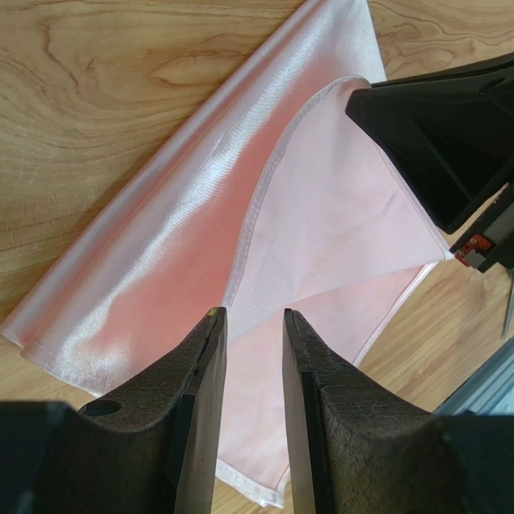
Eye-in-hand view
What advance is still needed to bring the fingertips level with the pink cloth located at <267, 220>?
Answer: 10.3 centimetres
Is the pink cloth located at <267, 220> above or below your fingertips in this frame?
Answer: above
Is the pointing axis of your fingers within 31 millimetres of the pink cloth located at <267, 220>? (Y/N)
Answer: N
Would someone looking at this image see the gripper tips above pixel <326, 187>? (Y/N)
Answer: N
